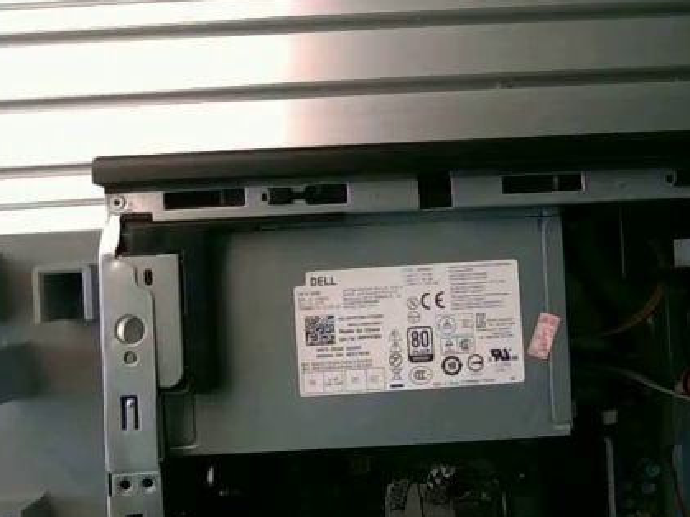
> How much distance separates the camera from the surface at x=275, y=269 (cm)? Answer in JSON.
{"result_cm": 22.4}
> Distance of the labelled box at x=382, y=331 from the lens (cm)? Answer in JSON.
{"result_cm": 22.3}
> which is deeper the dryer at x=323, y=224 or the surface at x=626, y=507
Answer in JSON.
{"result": null}
